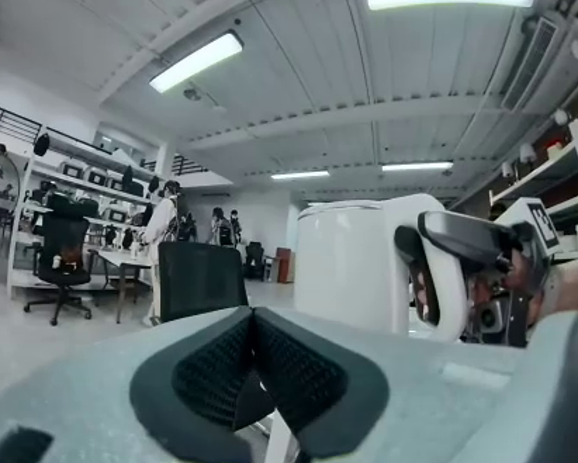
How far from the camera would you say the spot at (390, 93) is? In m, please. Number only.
2.25

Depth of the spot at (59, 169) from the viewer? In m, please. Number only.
1.60

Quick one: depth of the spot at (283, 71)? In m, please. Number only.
2.00

